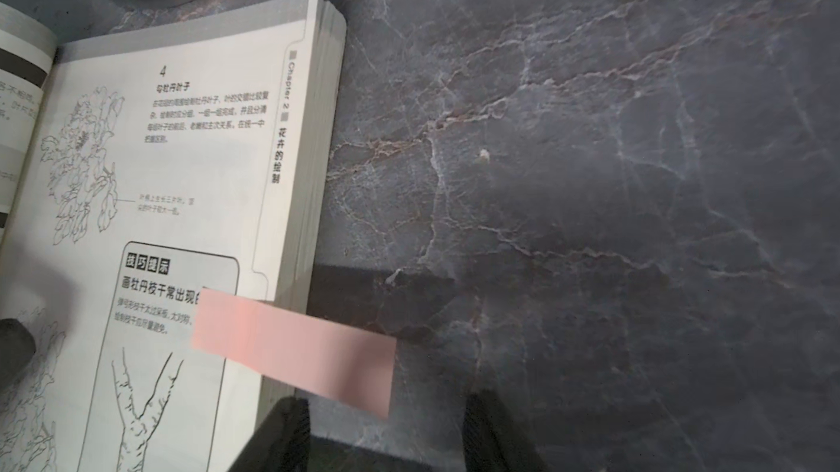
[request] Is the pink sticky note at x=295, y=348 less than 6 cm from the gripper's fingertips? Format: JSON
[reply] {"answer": true}
